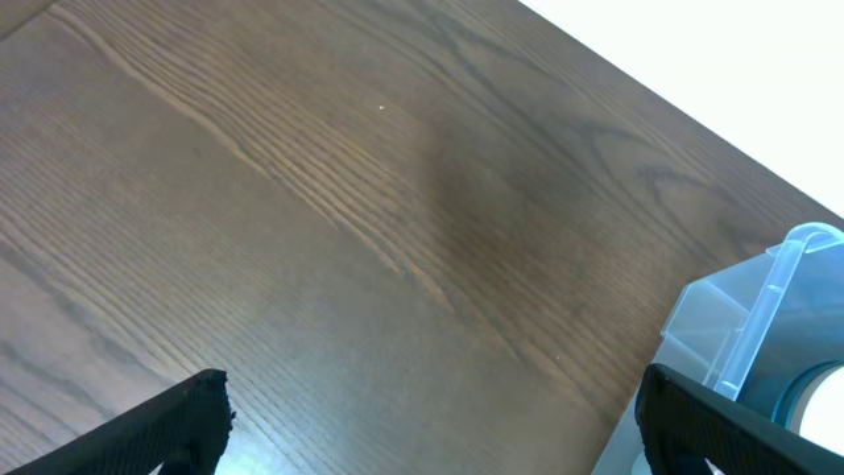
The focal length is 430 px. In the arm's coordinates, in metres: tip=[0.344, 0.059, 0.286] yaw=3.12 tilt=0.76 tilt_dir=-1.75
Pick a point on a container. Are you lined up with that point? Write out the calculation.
Container: pixel (754, 327)
Going straight down, the gripper lands at: (372, 372)
Error right in the image ≈ 0.253 m
Error up in the image ≈ 0.032 m
Image right, in the arm's axes = (cos(yaw), sin(yaw)) = (cos(3.12), sin(3.12)) = (-1.000, 0.022)
Image up, in the arm's axes = (-sin(yaw), cos(yaw)) = (-0.022, -1.000)
Move = error right × image right + error up × image up = 0.253 × (-1.000, 0.022) + 0.032 × (-0.022, -1.000) = (-0.254, -0.026) m
Target = tip + move = (0.344, 0.059) + (-0.254, -0.026) = (0.090, 0.033) m
Distance to move = √((-0.254)² + (-0.026)²) = 0.255 m
Lined up (within 0.02 m)? 0.255 ≥ 0.02, so no
